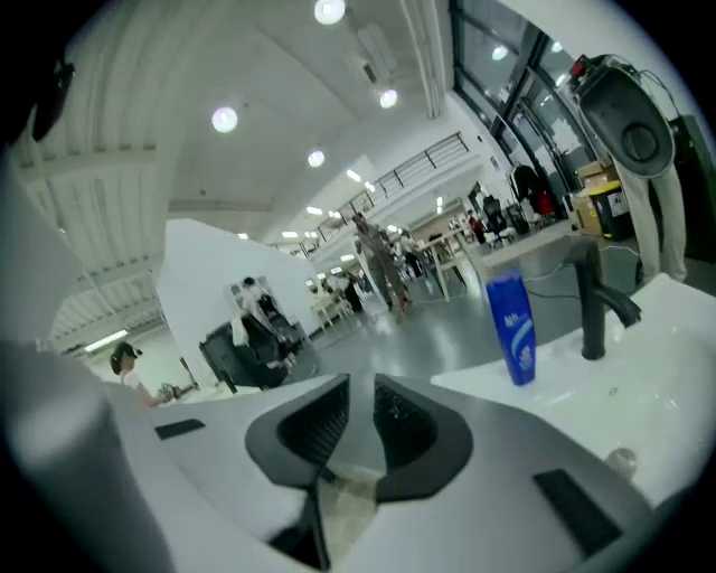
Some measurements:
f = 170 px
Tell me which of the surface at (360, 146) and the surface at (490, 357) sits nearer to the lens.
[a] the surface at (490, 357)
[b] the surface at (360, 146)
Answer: [a]
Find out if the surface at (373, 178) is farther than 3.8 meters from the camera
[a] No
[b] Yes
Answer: [b]
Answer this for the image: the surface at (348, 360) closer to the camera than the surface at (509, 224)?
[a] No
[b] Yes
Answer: [b]
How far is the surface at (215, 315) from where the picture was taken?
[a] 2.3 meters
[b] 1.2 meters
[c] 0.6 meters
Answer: [a]
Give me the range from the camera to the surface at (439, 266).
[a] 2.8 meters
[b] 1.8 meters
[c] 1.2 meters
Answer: [b]
